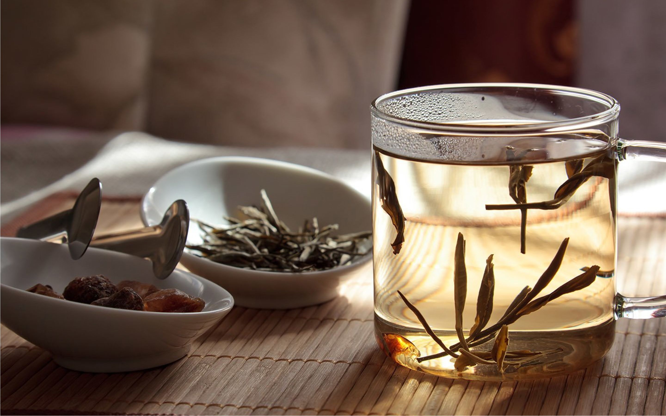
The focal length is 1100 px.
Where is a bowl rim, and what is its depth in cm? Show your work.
Pixel: (268, 164)
Endpoints: (154, 183), (372, 247)
Span in the image = √((372 - 154)² + (247 - 183)²) = 227 px
True span ≈ 10.8 cm
Depth = focal length × true span / span in the image = 1100 × 10.8 / 227 = 52.3 cm
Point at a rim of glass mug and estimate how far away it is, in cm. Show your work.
Pixel: (506, 126)
Endpoints: (370, 108), (618, 110)
Span in the image = √((618 - 370)² + (110 - 108)²) = 248 px
True span ≈ 8.3 cm
Depth = focal length × true span / span in the image = 1100 × 8.3 / 248 = 36.8 cm
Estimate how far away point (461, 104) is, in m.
0.412
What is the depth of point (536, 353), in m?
0.375
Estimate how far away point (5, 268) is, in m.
0.418
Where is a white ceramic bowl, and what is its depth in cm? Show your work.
Pixel: (289, 205)
Endpoints: (153, 185), (371, 257)
Span in the image = √((371 - 153)² + (257 - 185)²) = 230 px
True span ≈ 10.8 cm
Depth = focal length × true span / span in the image = 1100 × 10.8 / 230 = 51.7 cm
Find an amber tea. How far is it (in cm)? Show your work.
Pixel: (496, 256)
Endpoints: (376, 330), (614, 186)
Span in the image = √((614 - 376)² + (330 - 186)²) = 278 px
True span ≈ 9.4 cm
Depth = focal length × true span / span in the image = 1100 × 9.4 / 278 = 37.2 cm
